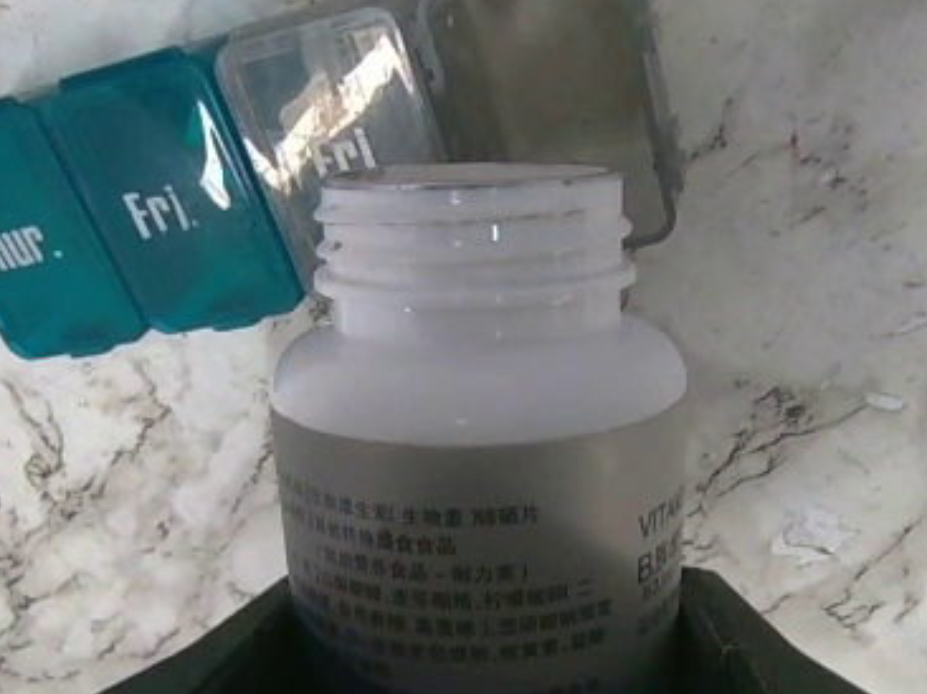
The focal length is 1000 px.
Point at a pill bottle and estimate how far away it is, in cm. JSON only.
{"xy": [482, 429], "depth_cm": 9.9}
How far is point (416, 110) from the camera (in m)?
0.13
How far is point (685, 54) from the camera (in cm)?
14.1
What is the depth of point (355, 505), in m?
0.10
